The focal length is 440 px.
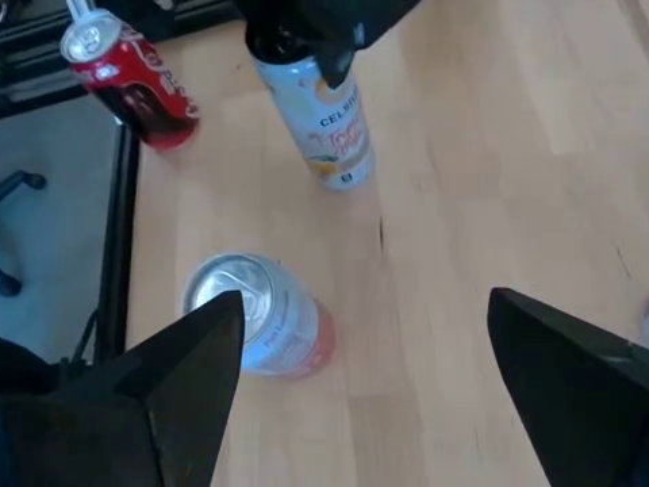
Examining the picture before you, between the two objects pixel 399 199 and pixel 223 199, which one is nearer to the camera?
pixel 399 199

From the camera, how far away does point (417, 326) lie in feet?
1.071

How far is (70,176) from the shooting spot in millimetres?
1581

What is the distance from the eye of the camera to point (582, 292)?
30.8cm

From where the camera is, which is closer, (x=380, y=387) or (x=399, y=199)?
(x=380, y=387)

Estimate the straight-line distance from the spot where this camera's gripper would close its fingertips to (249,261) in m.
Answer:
0.143

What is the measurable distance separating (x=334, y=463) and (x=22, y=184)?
5.802 feet

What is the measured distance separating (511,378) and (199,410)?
0.065 metres

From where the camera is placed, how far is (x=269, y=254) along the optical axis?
377mm

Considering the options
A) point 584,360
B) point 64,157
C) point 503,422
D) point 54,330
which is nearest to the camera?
point 584,360

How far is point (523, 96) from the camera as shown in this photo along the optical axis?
374 mm

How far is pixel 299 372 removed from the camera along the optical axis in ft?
0.989

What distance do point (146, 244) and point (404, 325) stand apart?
0.815ft

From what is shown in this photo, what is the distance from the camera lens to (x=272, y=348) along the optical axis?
0.234m

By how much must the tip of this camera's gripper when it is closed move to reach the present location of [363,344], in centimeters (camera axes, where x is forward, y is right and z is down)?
(22.2, 1.8, 5.7)

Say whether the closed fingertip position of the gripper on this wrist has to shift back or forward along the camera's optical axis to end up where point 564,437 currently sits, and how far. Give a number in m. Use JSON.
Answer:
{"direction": "back", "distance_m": 0.031}

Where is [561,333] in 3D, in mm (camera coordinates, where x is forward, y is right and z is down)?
(82, 44, 17)

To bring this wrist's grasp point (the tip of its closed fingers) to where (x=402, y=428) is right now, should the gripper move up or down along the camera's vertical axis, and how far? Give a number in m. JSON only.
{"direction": "down", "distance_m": 0.109}

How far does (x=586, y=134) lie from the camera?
349 millimetres

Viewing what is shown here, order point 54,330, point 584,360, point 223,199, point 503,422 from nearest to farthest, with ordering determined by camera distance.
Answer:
1. point 584,360
2. point 503,422
3. point 223,199
4. point 54,330

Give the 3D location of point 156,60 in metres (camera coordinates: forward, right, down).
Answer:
(0.375, -0.144, -0.157)

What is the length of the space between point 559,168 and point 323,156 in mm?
185

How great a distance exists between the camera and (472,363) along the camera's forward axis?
12.15 inches

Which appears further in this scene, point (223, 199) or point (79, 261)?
point (79, 261)

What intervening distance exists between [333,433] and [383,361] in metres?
0.062

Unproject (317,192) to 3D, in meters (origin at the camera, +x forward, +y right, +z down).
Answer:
(0.388, -0.007, -0.044)

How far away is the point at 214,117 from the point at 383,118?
0.174m
